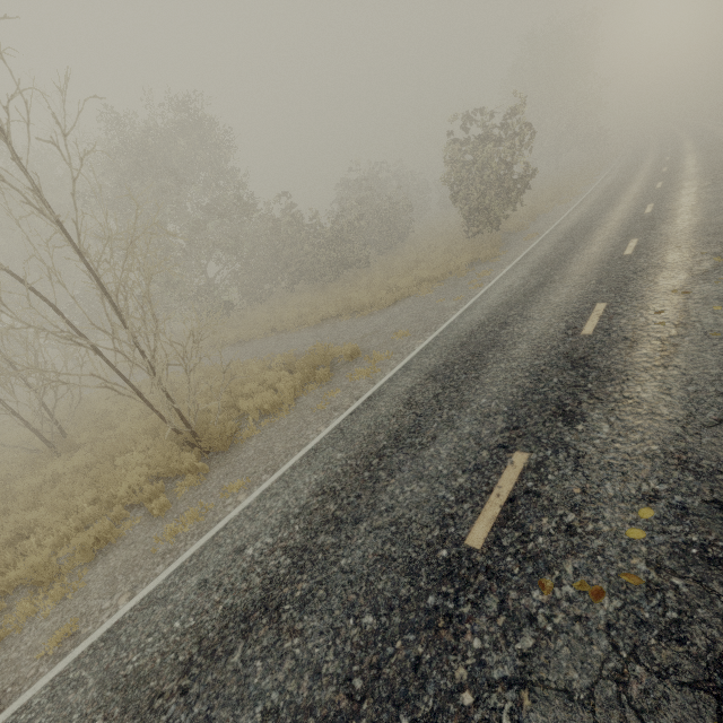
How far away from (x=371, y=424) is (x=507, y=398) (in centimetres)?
238

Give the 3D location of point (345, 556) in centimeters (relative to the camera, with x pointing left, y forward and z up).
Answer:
(19, 415, -224)

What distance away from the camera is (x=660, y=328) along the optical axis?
20.3ft

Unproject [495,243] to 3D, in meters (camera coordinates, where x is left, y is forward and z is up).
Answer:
(-6.42, 17.34, 5.66)

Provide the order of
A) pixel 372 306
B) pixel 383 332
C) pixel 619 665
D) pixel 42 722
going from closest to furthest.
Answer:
pixel 619 665 < pixel 42 722 < pixel 383 332 < pixel 372 306

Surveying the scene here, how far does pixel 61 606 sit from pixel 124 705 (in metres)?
2.86

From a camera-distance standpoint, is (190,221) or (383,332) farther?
(190,221)

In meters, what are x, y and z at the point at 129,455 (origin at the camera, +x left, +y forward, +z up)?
(5.94, 9.25, -2.41)

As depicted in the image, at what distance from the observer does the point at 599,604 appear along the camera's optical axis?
2922 mm

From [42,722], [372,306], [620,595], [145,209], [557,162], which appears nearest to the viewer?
[620,595]

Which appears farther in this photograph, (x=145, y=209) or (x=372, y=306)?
(x=145, y=209)

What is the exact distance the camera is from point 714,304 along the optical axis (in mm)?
6320

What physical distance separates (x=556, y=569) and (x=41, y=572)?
754 centimetres

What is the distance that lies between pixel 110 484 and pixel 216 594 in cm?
490

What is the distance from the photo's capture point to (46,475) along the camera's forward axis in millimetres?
9414

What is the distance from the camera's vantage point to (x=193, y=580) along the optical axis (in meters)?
4.69

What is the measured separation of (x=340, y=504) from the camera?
4961mm

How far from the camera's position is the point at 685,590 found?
2834mm

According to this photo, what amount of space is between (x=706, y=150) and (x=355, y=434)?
92.8 ft

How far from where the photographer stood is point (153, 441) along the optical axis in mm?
9711

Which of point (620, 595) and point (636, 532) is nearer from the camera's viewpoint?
point (620, 595)

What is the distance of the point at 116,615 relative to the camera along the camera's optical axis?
464cm
